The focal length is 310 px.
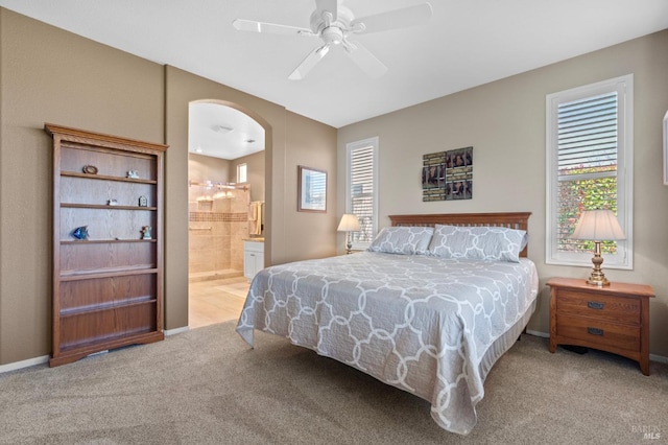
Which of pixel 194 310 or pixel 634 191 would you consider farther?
pixel 194 310

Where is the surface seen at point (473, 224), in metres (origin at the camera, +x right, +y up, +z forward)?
(1.64, -0.02, 3.69)

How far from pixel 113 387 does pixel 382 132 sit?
4.16 m

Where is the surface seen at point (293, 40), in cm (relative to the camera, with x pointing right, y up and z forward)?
(-36, 161, 277)

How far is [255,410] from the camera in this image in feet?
6.20

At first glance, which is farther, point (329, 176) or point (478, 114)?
point (329, 176)

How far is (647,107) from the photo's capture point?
2.69 metres

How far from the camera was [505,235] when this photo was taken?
311 cm

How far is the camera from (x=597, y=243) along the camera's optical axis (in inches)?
106

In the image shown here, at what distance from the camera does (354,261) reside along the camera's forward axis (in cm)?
304

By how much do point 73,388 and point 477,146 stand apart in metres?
4.30

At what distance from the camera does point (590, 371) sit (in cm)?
238

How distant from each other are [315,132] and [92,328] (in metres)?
3.69

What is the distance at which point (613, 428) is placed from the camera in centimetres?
171

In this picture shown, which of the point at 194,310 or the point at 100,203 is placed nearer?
the point at 100,203

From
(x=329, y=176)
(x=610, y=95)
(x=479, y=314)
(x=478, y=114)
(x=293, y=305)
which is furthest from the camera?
(x=329, y=176)

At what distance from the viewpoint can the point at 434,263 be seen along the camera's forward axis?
9.41 ft

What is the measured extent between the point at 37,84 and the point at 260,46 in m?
1.83

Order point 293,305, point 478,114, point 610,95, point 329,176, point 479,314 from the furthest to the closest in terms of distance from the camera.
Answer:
point 329,176
point 478,114
point 610,95
point 293,305
point 479,314

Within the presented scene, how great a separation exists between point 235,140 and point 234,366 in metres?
4.54

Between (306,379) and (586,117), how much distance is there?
3443mm

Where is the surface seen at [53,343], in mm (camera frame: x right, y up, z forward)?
(-2207, -950, 2469)

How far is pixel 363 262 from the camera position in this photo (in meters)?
2.98
